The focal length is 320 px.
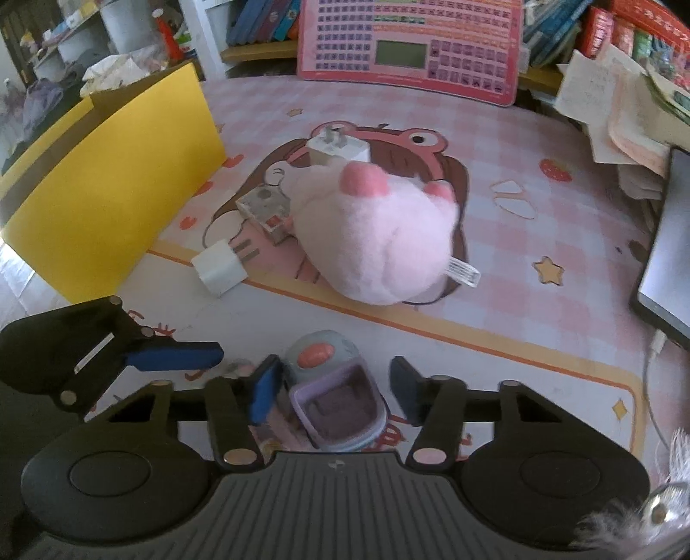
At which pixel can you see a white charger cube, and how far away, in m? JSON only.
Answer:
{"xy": [218, 272], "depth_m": 0.198}

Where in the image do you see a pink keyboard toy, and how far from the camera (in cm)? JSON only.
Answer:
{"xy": [410, 43], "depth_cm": 33.0}

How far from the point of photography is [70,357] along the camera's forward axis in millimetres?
103

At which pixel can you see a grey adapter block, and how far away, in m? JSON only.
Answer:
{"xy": [263, 205], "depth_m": 0.239}

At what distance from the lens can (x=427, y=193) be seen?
6.54 inches

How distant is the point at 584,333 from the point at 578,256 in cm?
6.7

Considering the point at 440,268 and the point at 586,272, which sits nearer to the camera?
the point at 440,268

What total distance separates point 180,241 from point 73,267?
0.322 feet

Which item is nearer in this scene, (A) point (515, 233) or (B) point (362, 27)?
(A) point (515, 233)

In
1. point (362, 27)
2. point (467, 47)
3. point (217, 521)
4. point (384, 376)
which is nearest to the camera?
point (217, 521)

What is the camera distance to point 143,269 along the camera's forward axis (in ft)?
0.794

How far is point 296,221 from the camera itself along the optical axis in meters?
0.192

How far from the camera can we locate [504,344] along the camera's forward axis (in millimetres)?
172

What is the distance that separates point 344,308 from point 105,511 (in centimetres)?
17.5

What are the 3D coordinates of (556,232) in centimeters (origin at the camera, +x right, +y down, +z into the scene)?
(17.9, -4.3, 21.2)

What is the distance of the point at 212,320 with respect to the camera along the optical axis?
0.676ft

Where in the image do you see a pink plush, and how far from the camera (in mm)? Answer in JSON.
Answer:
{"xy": [380, 237], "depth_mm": 139}

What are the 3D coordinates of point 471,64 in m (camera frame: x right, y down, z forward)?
(0.175, -0.285, 0.314)

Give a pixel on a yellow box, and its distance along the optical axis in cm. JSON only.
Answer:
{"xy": [121, 207], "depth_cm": 21.3}

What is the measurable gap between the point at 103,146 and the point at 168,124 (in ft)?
0.220

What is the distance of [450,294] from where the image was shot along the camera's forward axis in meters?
0.196

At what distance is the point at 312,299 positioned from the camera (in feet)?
0.675

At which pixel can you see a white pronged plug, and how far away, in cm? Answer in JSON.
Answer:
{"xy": [339, 149], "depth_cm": 21.0}
